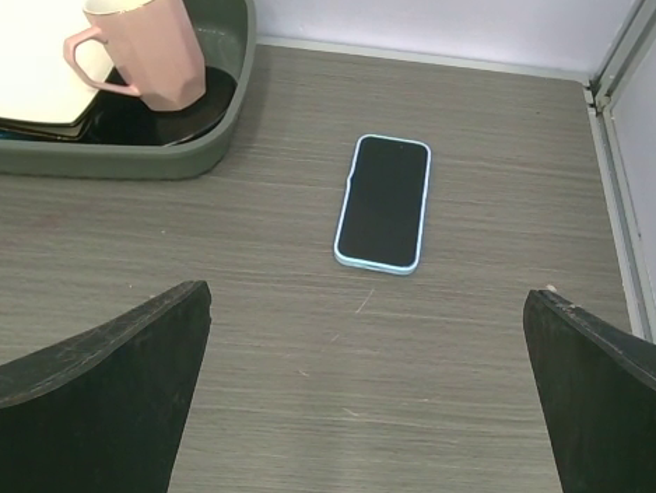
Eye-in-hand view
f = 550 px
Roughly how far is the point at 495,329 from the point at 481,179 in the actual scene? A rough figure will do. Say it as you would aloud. Sixteen centimetres
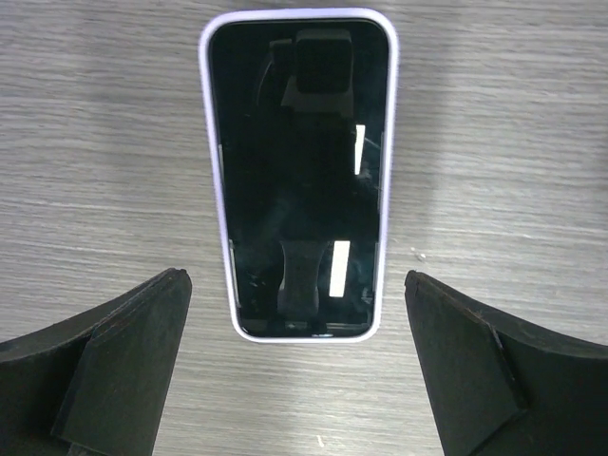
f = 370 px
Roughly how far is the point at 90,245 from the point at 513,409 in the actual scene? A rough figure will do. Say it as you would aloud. Nineteen centimetres
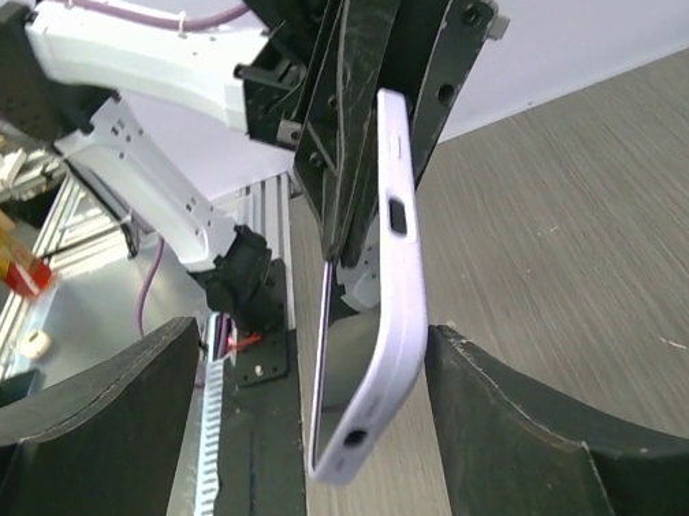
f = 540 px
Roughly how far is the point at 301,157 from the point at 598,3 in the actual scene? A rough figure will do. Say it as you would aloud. Seventy centimetres
